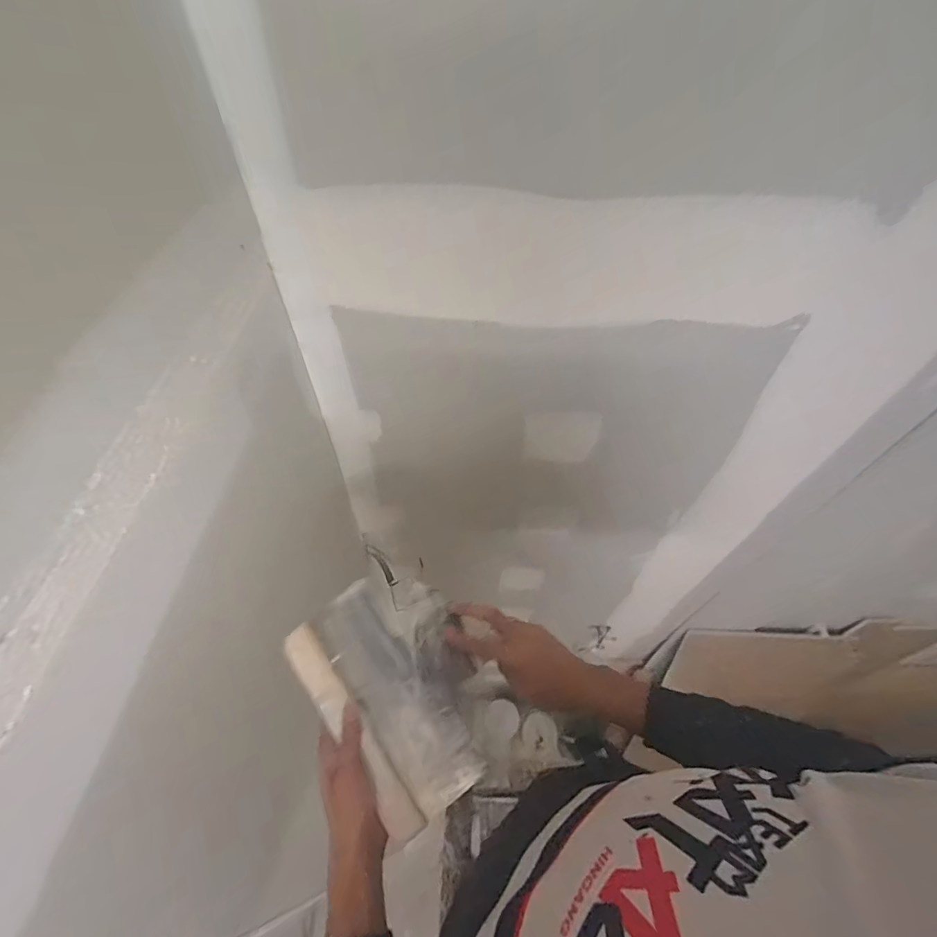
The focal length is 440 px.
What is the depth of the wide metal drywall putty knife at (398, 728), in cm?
48.2
